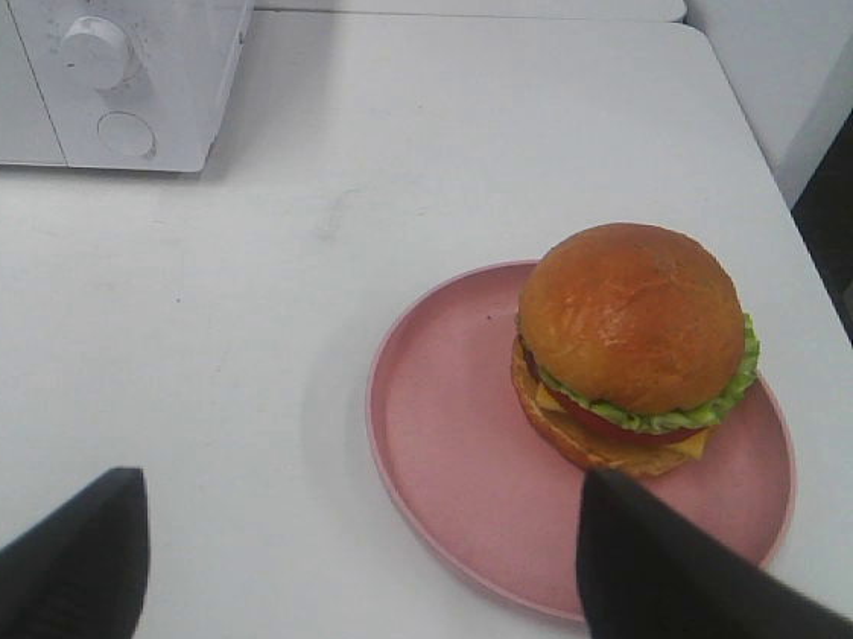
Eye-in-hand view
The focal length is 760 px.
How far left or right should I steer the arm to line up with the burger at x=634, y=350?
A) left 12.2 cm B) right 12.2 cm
B
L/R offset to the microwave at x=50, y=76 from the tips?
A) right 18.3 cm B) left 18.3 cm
B
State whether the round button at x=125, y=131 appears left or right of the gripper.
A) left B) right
A
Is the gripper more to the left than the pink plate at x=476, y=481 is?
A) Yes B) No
A
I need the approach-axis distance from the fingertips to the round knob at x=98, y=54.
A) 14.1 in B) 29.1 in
A
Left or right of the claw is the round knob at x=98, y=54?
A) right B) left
B
